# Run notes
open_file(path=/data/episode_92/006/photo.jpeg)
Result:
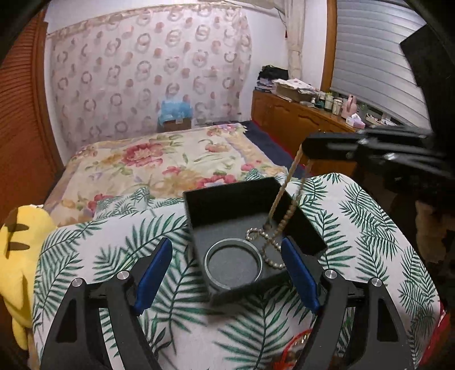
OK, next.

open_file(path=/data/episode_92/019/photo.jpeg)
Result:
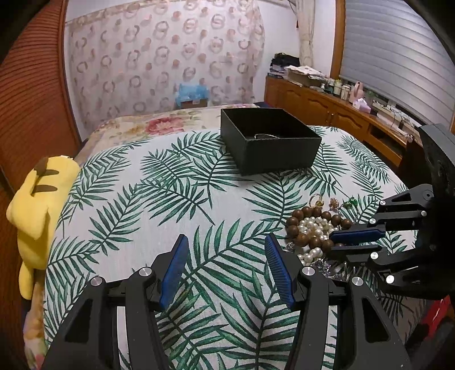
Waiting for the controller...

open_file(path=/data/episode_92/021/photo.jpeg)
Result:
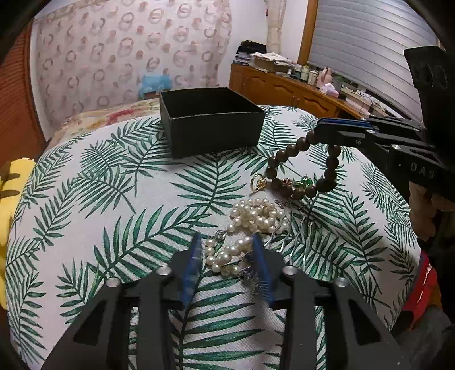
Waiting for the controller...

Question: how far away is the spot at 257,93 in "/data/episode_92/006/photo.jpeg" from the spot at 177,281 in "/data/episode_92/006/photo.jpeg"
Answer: roughly 2215 mm

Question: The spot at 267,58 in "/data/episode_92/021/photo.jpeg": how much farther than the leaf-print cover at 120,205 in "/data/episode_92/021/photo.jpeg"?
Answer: My estimate is 1154 mm.

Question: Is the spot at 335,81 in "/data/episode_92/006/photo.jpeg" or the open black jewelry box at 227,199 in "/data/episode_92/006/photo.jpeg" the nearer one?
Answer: The open black jewelry box at 227,199 in "/data/episode_92/006/photo.jpeg".

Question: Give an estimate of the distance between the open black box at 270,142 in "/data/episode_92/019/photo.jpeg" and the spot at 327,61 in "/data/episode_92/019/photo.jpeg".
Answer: About 2135 mm apart.

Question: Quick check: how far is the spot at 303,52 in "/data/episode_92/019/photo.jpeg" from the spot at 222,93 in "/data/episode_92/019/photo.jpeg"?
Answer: Just about 1178 mm.

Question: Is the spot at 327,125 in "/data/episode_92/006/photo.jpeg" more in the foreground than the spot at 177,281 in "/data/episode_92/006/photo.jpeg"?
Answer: Nope.

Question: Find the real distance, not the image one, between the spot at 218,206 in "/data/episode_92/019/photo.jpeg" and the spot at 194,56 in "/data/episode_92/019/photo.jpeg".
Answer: Estimated: 2064 mm.

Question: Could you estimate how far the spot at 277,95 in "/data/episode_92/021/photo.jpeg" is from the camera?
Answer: 1444 mm from the camera.

